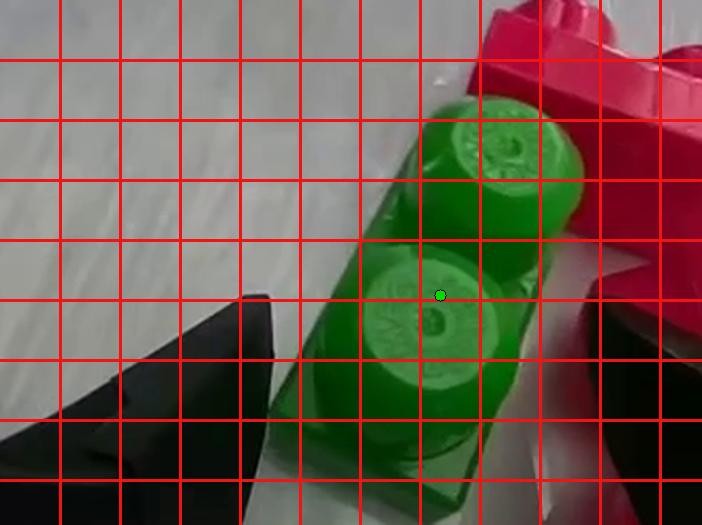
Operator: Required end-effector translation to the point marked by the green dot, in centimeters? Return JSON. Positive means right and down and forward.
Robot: {"right_cm": 0, "down_cm": -1, "forward_cm": 0}
